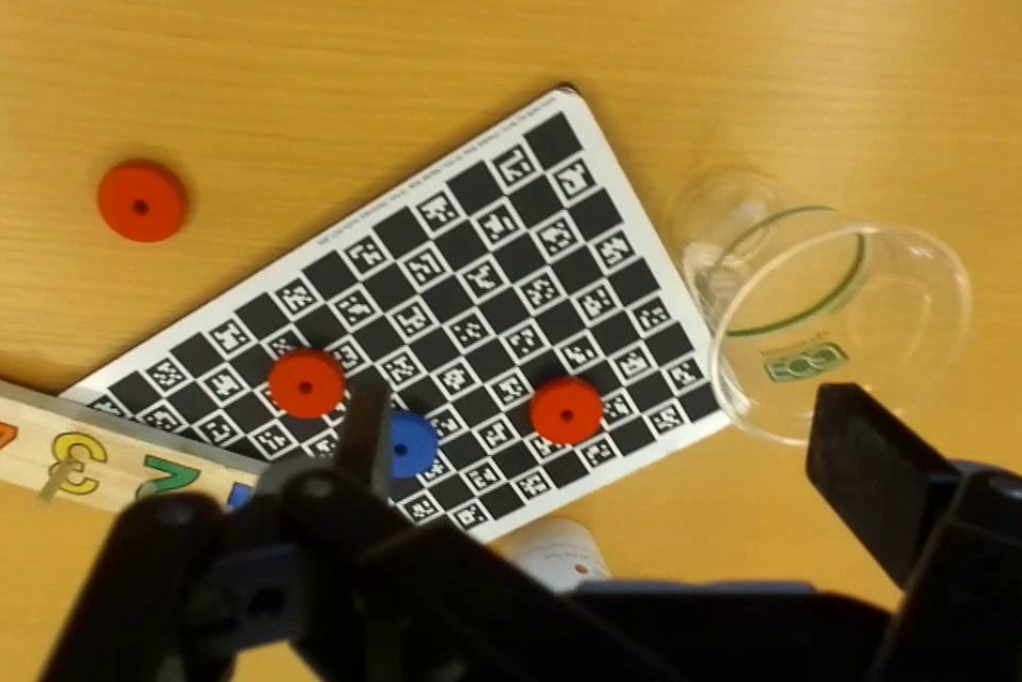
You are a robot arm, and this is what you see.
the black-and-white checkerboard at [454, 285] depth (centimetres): 37.3
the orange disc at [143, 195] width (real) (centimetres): 3.9
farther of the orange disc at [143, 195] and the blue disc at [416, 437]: blue disc
